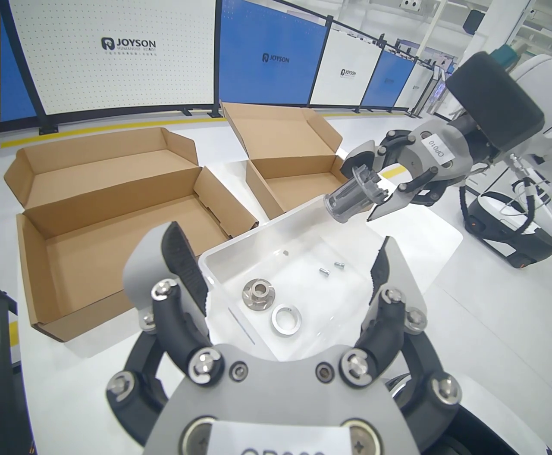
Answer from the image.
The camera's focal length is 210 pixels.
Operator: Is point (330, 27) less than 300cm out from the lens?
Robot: Yes
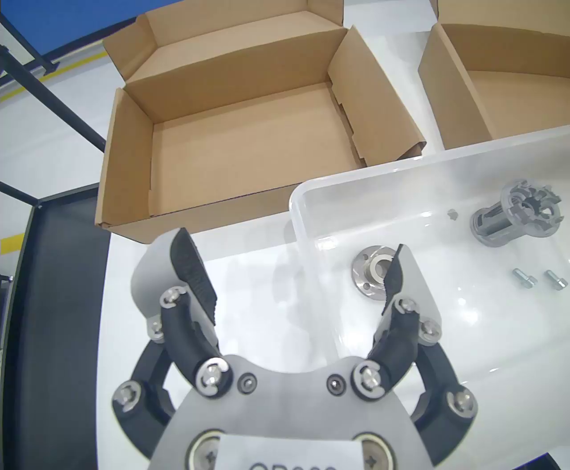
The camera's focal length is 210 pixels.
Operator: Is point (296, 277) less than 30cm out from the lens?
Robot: Yes
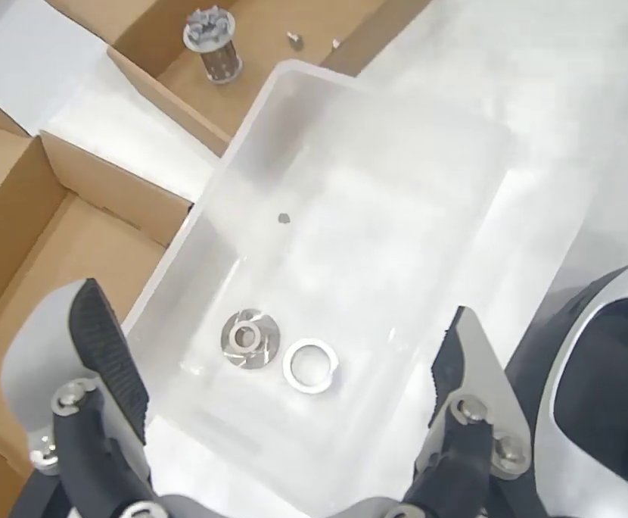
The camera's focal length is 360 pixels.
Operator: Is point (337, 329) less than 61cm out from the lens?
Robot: Yes
